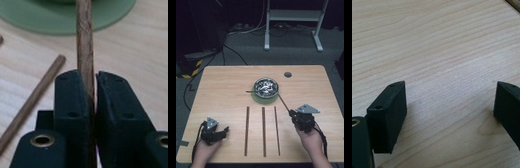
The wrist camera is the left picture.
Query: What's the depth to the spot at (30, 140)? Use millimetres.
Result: About 70 mm.
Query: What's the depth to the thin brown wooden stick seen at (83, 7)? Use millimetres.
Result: About 127 mm.
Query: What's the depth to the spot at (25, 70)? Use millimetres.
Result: About 237 mm.
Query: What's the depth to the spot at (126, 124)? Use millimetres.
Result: About 75 mm.
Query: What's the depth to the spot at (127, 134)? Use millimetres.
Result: About 76 mm.
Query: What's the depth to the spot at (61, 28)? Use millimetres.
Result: About 263 mm.
